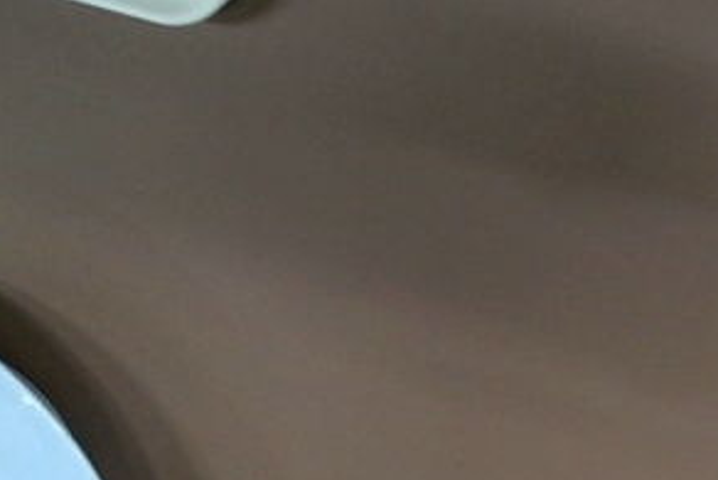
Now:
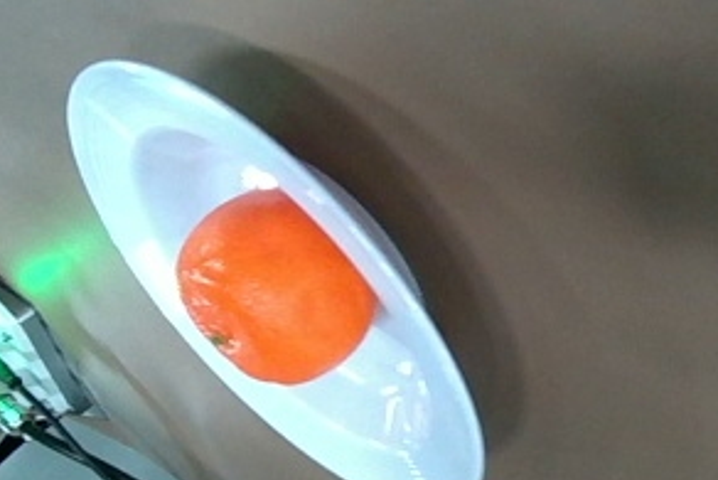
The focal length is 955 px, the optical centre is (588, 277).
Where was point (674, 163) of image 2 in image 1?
[266, 358]
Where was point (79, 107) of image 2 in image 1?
out of view
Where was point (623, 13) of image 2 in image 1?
[231, 274]
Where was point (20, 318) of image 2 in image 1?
out of view
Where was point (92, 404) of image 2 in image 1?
out of view
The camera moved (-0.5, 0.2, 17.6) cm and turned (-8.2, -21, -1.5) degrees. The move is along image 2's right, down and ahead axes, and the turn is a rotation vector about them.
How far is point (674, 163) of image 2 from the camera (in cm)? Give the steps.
Match in image 1: (266, 358)
Lens distortion: small
Corrected for the turn = (266, 358) rotated by (8.2, 21, 1.5) degrees = (628, 215)
Parallax in y = 215 - 163 = 52 px
Pixels from centre = 215 - 277 = -62 px
Depth = (focal length · move down - pixels from centre · move ahead) / parallax = (955 · 0.2 - (-62) · 17.6) / 52 = (191 - (-1091.2)) / 52 = 1282.2 / 52 = 24.7 cm
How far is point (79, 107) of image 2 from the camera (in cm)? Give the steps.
Match in image 1: out of view, so can't triangulate
Estimated depth ≈ 36.2 cm
